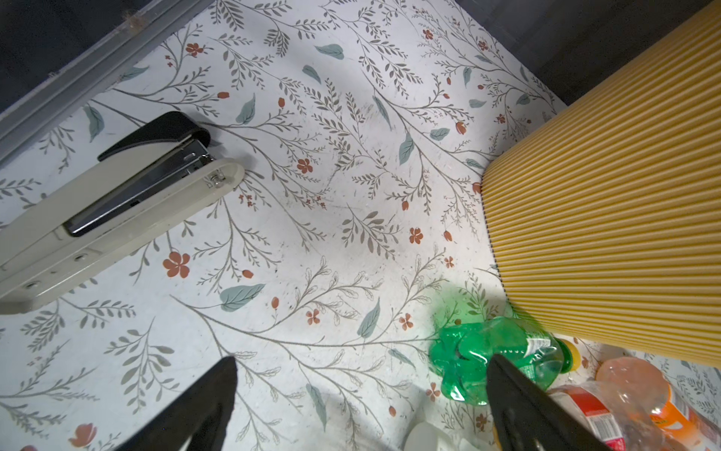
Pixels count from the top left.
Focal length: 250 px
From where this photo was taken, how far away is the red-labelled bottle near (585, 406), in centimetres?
approx. 21.7 cm
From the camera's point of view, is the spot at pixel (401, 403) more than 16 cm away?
yes
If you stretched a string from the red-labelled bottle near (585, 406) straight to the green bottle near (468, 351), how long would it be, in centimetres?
approx. 12.0 cm
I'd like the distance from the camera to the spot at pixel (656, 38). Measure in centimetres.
approx. 32.2 cm
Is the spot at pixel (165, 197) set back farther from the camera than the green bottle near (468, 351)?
no
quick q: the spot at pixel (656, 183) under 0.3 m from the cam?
yes
